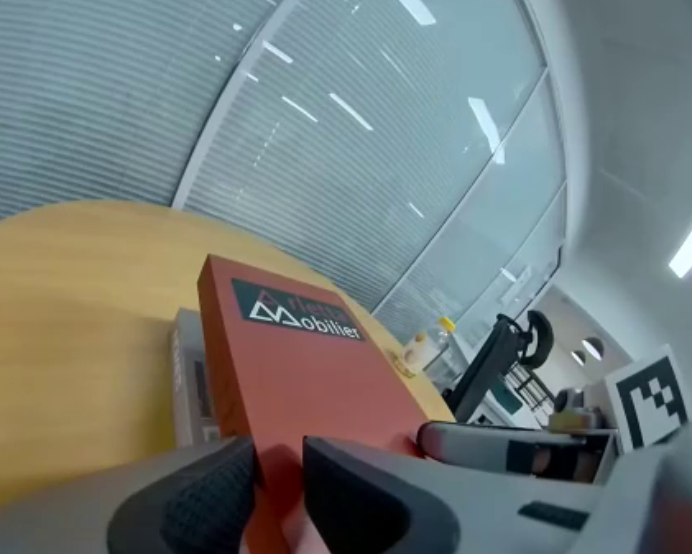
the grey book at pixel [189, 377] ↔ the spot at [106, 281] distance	0.196 metres.
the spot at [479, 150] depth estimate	1.132 metres.
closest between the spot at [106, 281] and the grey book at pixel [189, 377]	The grey book at pixel [189, 377].
